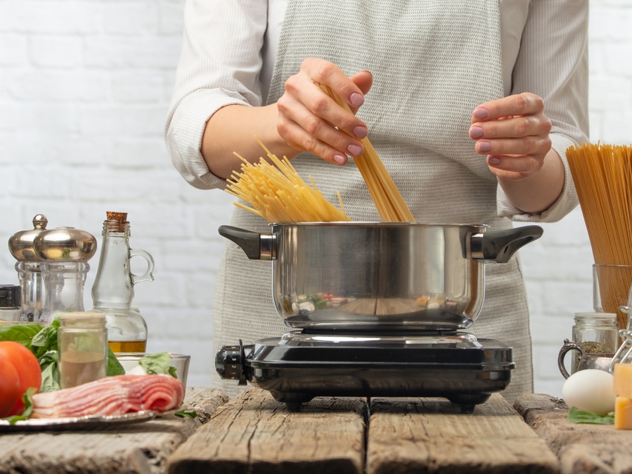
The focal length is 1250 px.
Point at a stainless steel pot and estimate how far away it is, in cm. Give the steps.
Position in the image: (379, 271)
Edge pixels: (223, 235), (540, 235)
Apparent size = 540 − 223 = 317 px
True size ≈ 30.8 cm
Distance from the camera = focal length × true size ÷ apparent size = 1250 × 30.8 ÷ 317 = 121.5 cm
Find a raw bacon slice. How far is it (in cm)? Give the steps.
Position in the image: (112, 396)
Edge pixels: (34, 405), (183, 389)
Apparent size = √((183 − 34)² + (405 − 389)²) = 150 px
True size ≈ 13.4 cm
Distance from the camera = focal length × true size ÷ apparent size = 1250 × 13.4 ÷ 150 = 111.7 cm
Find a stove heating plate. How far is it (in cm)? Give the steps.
Position in the image: (370, 367)
Edge pixels: (215, 365), (513, 367)
Apparent size = √((513 − 215)² + (367 − 365)²) = 298 px
True size ≈ 28.3 cm
Distance from the camera = focal length × true size ÷ apparent size = 1250 × 28.3 ÷ 298 = 118.7 cm
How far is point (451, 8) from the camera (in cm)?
172.4
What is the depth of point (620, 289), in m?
1.378
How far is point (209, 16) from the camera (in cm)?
171.5
